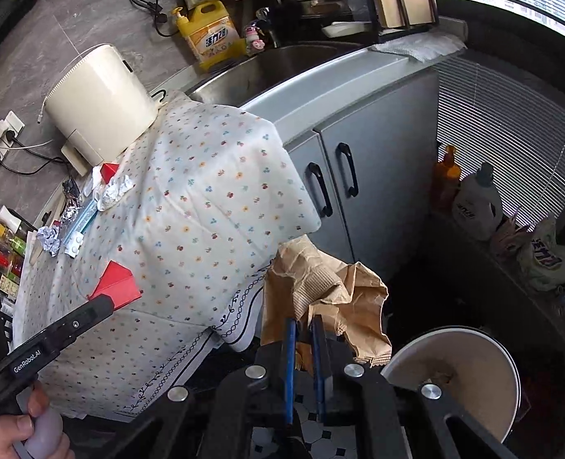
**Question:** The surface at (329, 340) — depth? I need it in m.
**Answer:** 0.087 m

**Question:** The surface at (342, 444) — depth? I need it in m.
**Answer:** 0.703 m

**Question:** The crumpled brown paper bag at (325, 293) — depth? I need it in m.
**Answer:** 0.115 m

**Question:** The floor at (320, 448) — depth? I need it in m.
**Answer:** 0.717 m

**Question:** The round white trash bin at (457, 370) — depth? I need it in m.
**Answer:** 0.364 m

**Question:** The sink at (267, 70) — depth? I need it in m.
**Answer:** 0.601 m

